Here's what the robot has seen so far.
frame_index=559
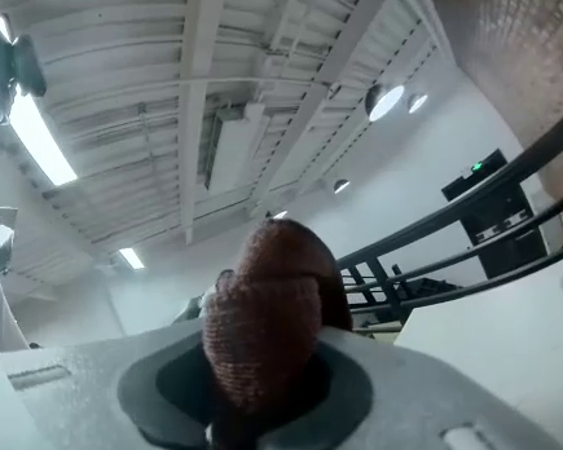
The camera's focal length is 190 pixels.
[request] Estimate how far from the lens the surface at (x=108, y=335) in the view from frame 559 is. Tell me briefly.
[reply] I'd say 2.90 metres.
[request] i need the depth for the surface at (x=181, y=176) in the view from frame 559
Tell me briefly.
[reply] About 2.46 metres.
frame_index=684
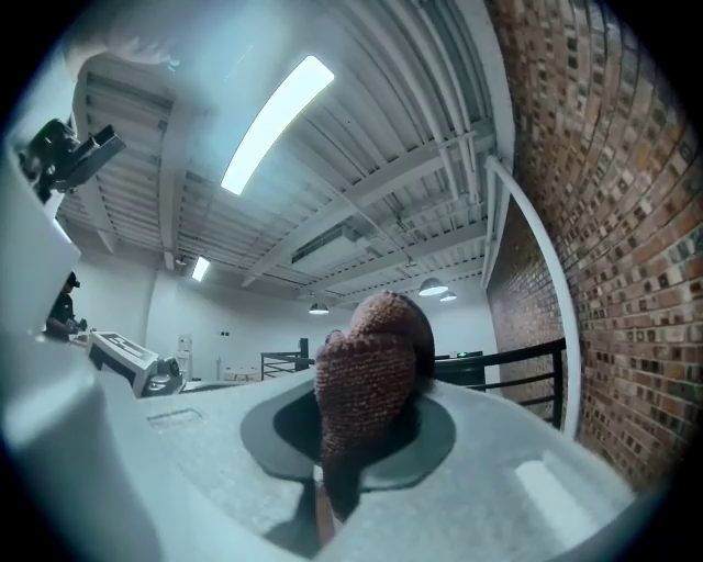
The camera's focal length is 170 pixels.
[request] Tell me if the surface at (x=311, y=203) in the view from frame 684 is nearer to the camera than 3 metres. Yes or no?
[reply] Yes.
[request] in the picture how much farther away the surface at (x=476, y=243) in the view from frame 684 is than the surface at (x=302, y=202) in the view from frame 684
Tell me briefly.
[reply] The surface at (x=476, y=243) in the view from frame 684 is farther by 1.14 metres.
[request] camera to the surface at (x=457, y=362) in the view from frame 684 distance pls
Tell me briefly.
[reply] Looks like 1.10 metres.
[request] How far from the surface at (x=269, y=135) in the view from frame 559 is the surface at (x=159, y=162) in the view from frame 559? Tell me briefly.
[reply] Somewhere around 1.80 metres.
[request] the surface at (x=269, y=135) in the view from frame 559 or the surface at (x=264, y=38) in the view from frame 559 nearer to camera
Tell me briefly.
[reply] I'd say the surface at (x=264, y=38) in the view from frame 559.
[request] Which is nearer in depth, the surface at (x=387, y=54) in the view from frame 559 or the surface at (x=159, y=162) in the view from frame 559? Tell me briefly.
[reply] I'd say the surface at (x=159, y=162) in the view from frame 559.
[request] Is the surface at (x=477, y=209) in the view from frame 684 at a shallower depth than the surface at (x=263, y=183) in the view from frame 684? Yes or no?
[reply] No.
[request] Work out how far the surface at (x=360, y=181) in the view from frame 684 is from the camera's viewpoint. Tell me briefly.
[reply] Close to 1.80 metres.
